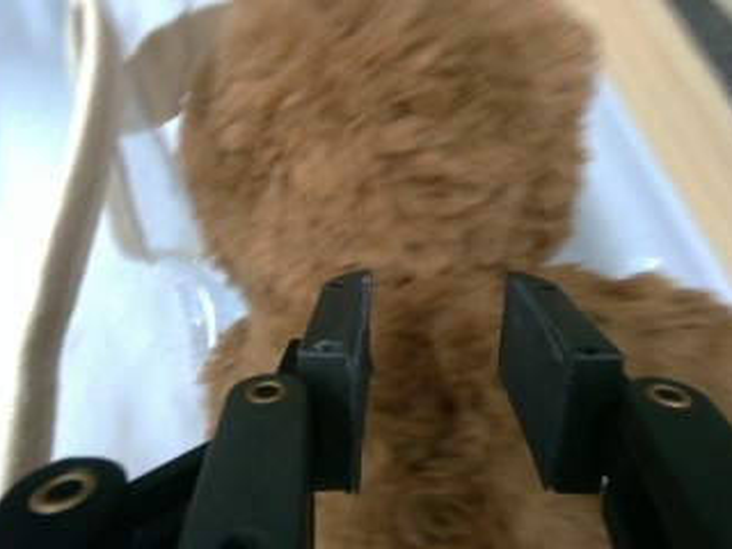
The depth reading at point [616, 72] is thirty-two centimetres.
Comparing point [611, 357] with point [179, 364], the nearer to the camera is point [611, 357].
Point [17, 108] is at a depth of thirty-three centimetres.
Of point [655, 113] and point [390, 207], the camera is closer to point [390, 207].
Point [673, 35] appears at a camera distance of thirty-four centimetres.
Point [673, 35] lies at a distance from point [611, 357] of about thirty-seven centimetres.
